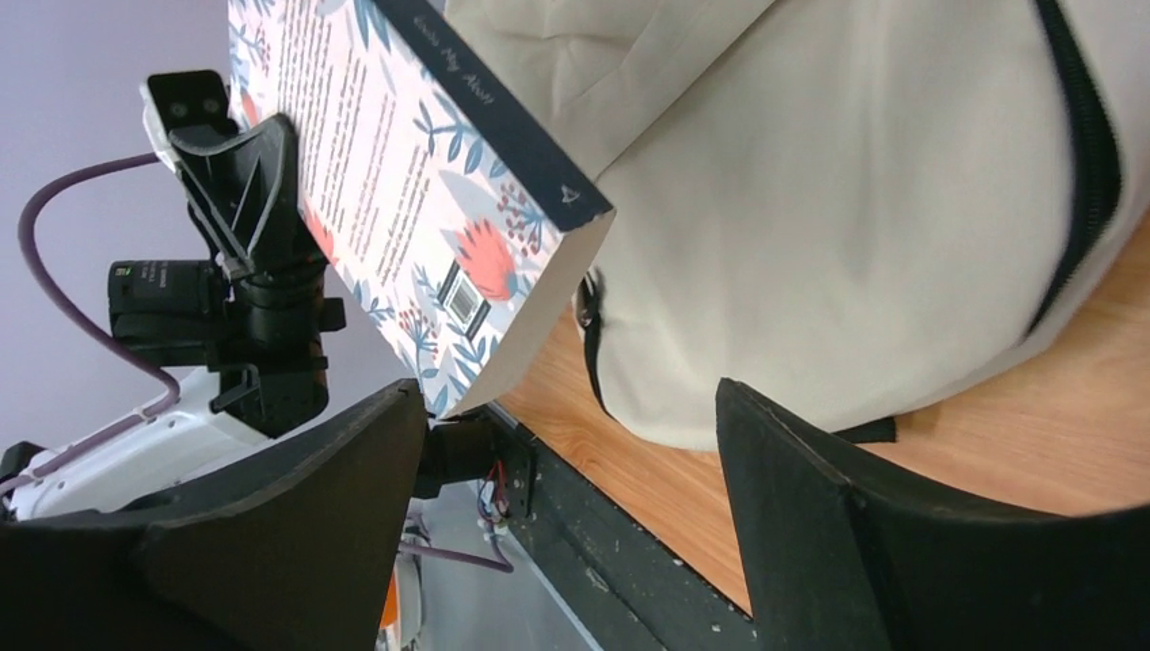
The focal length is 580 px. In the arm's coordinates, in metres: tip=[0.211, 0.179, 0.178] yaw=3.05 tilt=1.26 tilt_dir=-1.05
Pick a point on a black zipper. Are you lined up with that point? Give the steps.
Black zipper: pixel (1096, 190)
Spot straight below the gripper: (862, 372)
Offset right in the picture ~ 0.066 m
Offset up in the picture ~ 0.052 m
Picture right, in the arm's axes = (cos(yaw), sin(yaw)) = (cos(3.05), sin(3.05)) = (-0.996, 0.091)
Picture up, in the arm's axes = (-sin(yaw), cos(yaw)) = (-0.091, -0.996)
Move = offset right * picture right + offset up * picture up = 0.066 * (-0.996, 0.091) + 0.052 * (-0.091, -0.996) = (-0.070, -0.046) m
Target = tip + move = (0.211, 0.179) + (-0.070, -0.046) = (0.141, 0.133) m
Distance to move = sqrt((-0.070)**2 + (-0.046)**2) = 0.084 m
Lined up (within 0.02 m)? 0.084 >= 0.02, so no
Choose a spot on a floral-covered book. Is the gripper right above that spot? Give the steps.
Floral-covered book: pixel (457, 216)
Spot straight below the gripper: (862, 372)
Offset right in the picture ~ -0.054 m
Offset up in the picture ~ 0.054 m
Picture right, in the arm's axes = (cos(yaw), sin(yaw)) = (cos(3.05), sin(3.05)) = (-0.996, 0.091)
Picture up, in the arm's axes = (-sin(yaw), cos(yaw)) = (-0.091, -0.996)
Move = offset right * picture right + offset up * picture up = -0.054 * (-0.996, 0.091) + 0.054 * (-0.091, -0.996) = (0.049, -0.059) m
Target = tip + move = (0.211, 0.179) + (0.049, -0.059) = (0.260, 0.120) m
Distance to move = sqrt(0.049**2 + (-0.059)**2) = 0.077 m
Lined up (within 0.02 m)? 0.077 >= 0.02, so no
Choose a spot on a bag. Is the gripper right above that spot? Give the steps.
Bag: pixel (864, 159)
Spot straight below the gripper: (862, 372)
Offset right in the picture ~ 0.008 m
Offset up in the picture ~ 0.075 m
Picture right, in the arm's axes = (cos(yaw), sin(yaw)) = (cos(3.05), sin(3.05)) = (-0.996, 0.091)
Picture up, in the arm's axes = (-sin(yaw), cos(yaw)) = (-0.091, -0.996)
Move = offset right * picture right + offset up * picture up = 0.008 * (-0.996, 0.091) + 0.075 * (-0.091, -0.996) = (-0.015, -0.074) m
Target = tip + move = (0.211, 0.179) + (-0.015, -0.074) = (0.196, 0.105) m
Distance to move = sqrt((-0.015)**2 + (-0.074)**2) = 0.076 m
Lined up (within 0.02 m)? 0.076 >= 0.02, so no
